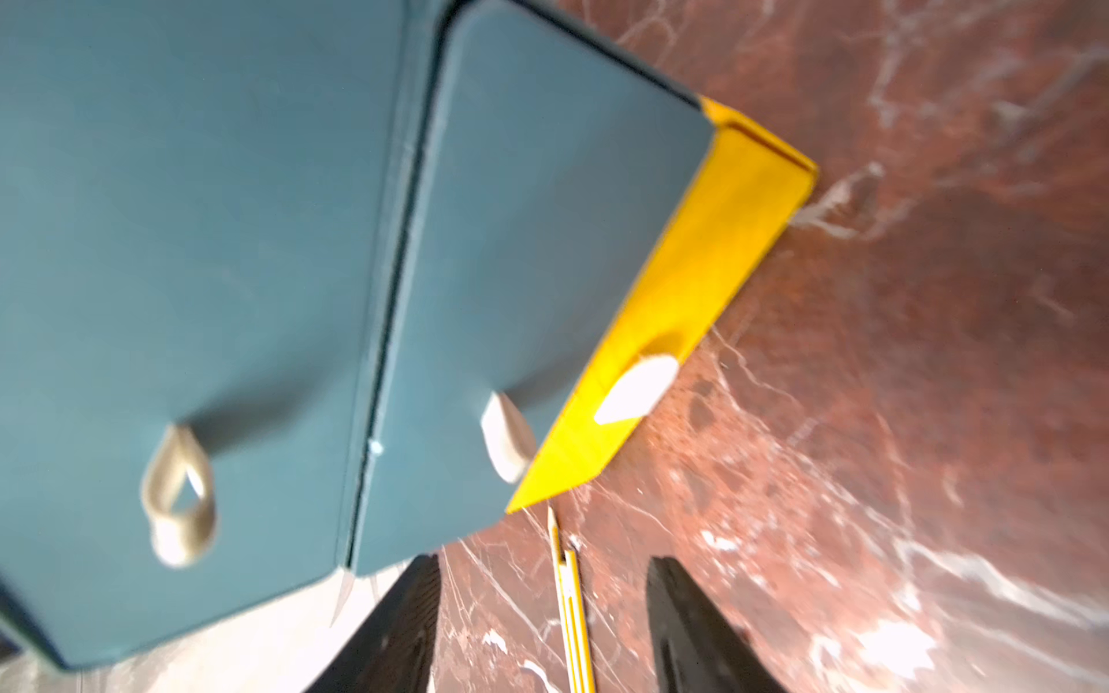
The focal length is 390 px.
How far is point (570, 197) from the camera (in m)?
0.086
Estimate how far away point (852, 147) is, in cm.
13.8
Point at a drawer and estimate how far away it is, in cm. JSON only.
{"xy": [564, 148], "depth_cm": 7.7}
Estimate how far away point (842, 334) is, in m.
0.145
